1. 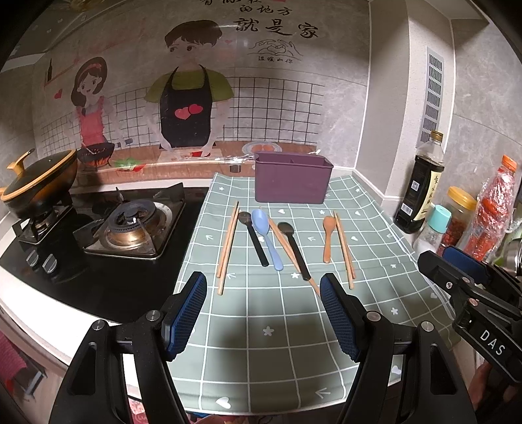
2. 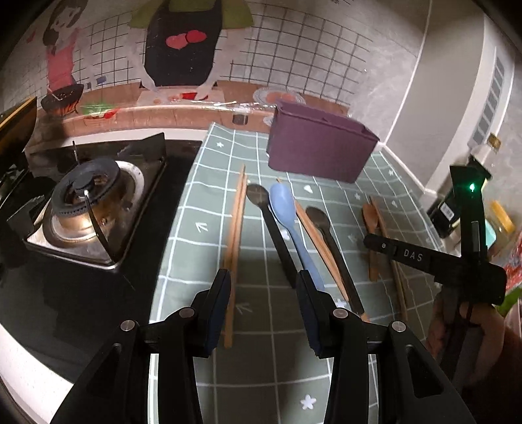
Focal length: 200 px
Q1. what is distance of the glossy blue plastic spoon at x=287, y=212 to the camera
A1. 26.0 centimeters.

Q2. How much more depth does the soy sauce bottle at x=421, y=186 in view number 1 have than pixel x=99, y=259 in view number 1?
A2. 6.9 centimeters.

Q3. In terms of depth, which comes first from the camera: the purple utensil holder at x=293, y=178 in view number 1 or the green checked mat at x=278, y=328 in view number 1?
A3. The green checked mat.

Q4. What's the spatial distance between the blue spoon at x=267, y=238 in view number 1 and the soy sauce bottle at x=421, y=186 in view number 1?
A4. 37.6 centimeters.

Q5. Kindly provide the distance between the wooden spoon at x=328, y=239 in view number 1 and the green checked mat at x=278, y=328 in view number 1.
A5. 21.2 centimeters.

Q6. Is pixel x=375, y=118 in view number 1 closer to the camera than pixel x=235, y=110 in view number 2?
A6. No.

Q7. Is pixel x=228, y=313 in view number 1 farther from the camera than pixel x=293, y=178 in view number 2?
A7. No.

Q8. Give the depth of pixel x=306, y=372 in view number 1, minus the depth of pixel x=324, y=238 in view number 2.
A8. -7.9 centimeters.

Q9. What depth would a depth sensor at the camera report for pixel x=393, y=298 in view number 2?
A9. 19.5 centimeters.

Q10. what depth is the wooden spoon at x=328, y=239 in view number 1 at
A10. 38.1 centimeters.

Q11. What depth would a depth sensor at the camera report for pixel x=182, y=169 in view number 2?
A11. 29.3 centimeters.

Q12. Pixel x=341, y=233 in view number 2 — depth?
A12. 26.3 centimeters.

